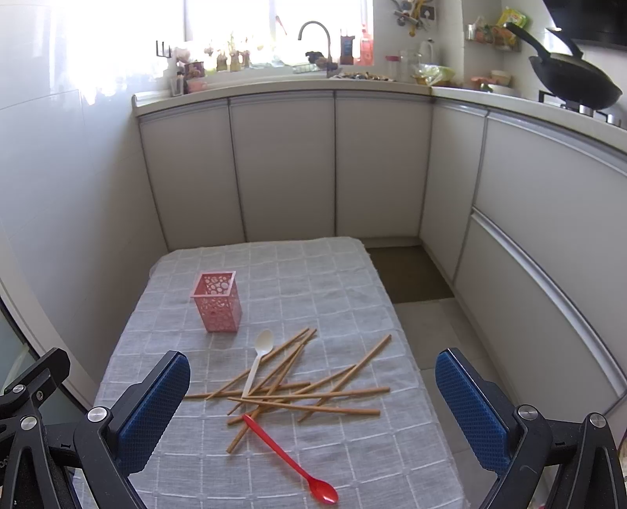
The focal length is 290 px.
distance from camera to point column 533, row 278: 55.1 centimetres
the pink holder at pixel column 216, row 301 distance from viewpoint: 50.3 centimetres
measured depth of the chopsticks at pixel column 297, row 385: 44.2 centimetres
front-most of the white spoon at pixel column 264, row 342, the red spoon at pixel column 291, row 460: The red spoon
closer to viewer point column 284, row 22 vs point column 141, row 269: Point column 141, row 269
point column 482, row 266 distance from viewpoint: 78.8 centimetres
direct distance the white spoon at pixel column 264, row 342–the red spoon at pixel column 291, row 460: 22.7 centimetres
